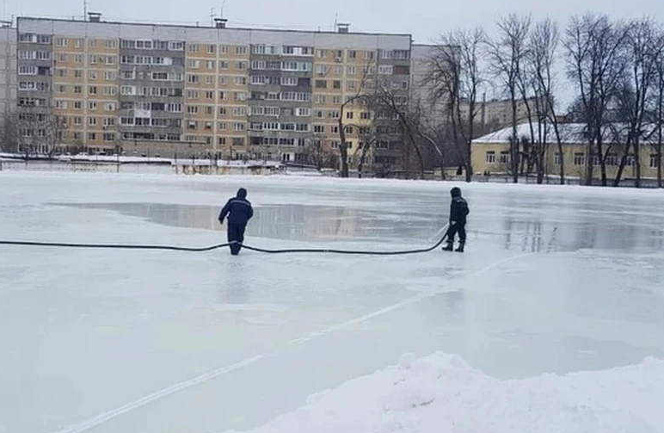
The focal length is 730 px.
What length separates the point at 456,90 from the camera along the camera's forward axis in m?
51.1

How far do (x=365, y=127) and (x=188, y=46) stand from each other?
30.1 meters

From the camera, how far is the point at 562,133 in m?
54.2

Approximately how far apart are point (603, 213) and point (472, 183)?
1944 centimetres

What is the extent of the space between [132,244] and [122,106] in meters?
71.0

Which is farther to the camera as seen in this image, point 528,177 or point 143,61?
point 143,61

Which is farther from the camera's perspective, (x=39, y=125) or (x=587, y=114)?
(x=39, y=125)

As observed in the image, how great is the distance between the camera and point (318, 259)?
11.3 meters

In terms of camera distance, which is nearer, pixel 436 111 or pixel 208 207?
pixel 208 207

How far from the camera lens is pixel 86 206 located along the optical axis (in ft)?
66.6

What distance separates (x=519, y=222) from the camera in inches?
763

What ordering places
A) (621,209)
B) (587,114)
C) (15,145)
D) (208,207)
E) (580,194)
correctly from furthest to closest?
(15,145)
(587,114)
(580,194)
(621,209)
(208,207)

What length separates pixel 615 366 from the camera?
5.64 m

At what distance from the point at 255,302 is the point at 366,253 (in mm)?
4507

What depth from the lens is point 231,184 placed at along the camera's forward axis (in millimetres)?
36558

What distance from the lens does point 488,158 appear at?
6202cm

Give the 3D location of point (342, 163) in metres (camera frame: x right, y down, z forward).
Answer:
(0.76, -3.76, 51.06)

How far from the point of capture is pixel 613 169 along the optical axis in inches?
2255

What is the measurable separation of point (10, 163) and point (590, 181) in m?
37.0

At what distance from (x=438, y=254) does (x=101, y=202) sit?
42.0 feet

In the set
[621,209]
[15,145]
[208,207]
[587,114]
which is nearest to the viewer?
[208,207]

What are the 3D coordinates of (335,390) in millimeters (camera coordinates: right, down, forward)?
(20, 1094, 4583)

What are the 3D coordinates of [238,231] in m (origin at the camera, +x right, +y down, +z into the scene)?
(-1.47, 0.24, 11.54)
